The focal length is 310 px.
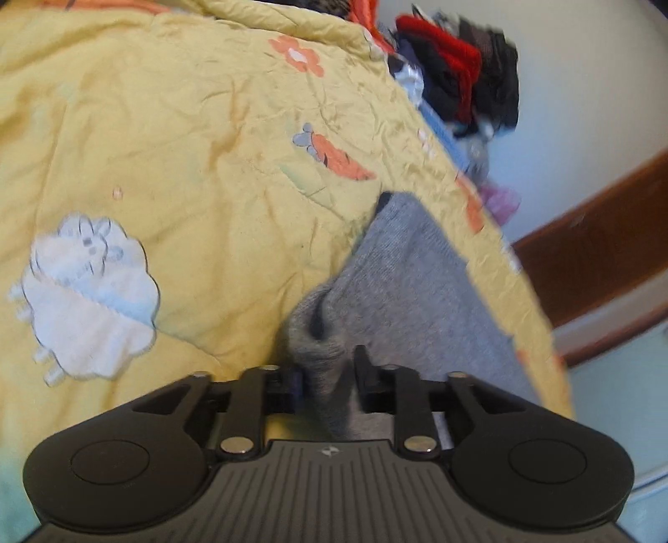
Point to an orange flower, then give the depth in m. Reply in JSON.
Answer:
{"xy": [297, 54], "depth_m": 0.339}

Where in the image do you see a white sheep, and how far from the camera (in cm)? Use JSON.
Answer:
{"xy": [89, 296], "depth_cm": 9.8}

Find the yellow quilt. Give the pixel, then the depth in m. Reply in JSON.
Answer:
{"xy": [188, 175], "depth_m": 0.151}

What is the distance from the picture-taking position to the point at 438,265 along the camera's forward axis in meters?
0.289

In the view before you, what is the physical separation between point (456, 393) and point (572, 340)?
2.869 m

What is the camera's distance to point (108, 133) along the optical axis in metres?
0.123

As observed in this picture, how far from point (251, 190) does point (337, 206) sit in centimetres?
7.6

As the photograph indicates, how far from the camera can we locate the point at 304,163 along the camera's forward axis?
0.751 ft

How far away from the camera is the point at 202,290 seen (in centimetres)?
13.4

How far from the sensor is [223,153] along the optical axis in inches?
6.96

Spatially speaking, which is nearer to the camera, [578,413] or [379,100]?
[379,100]

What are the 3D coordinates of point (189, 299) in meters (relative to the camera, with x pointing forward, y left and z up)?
(0.127, 0.061, -0.009)

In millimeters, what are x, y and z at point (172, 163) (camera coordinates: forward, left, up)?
(147, 85, 63)

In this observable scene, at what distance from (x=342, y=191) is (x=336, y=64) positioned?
0.297 meters

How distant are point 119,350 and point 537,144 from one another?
2.501m

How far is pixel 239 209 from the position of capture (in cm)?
16.8

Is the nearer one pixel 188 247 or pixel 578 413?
pixel 188 247

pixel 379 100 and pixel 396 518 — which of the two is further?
pixel 379 100

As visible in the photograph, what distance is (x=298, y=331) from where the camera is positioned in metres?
0.150

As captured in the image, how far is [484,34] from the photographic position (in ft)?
4.042

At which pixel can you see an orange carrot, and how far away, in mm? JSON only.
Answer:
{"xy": [338, 157], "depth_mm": 273}
